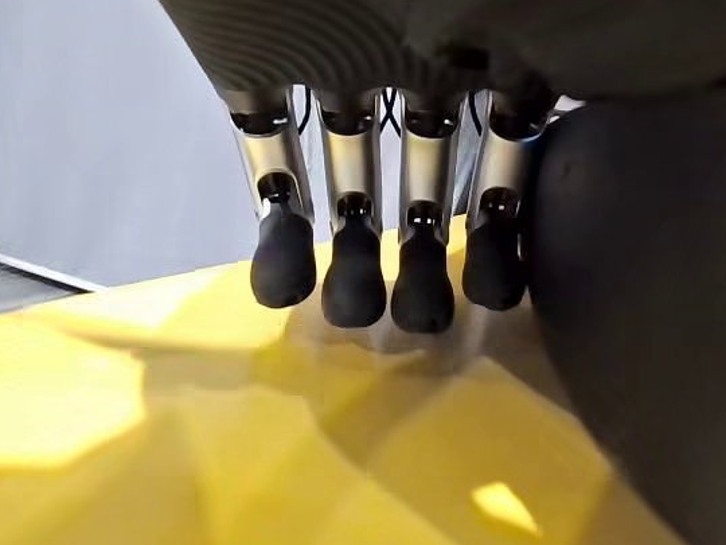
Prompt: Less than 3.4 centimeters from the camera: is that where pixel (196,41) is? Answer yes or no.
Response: no

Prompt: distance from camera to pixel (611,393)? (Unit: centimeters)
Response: Around 7.4 centimeters.

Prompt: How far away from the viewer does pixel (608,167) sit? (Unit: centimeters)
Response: I'd estimate 7.4 centimeters.

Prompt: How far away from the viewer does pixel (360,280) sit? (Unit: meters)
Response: I'd say 0.108 meters.

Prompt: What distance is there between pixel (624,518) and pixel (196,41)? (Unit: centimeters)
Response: That's roughly 10.7 centimeters.

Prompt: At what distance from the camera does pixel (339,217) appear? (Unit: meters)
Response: Close to 0.122 meters.

